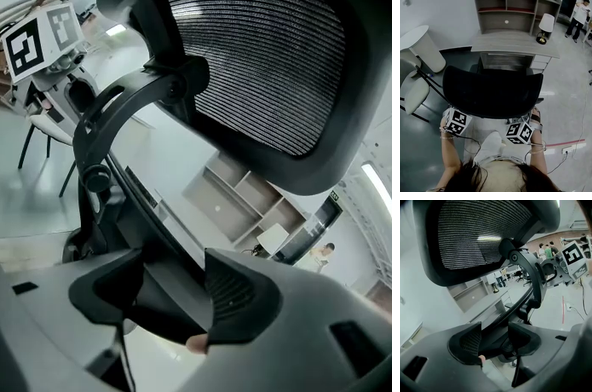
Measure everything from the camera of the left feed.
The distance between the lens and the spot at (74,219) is 25.0 in.
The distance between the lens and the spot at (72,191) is 29.1 in.
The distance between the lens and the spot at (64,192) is 26.5 in.
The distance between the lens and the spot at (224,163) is 43.4 in.
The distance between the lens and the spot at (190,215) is 38.2 in.
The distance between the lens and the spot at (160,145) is 51.7 in.
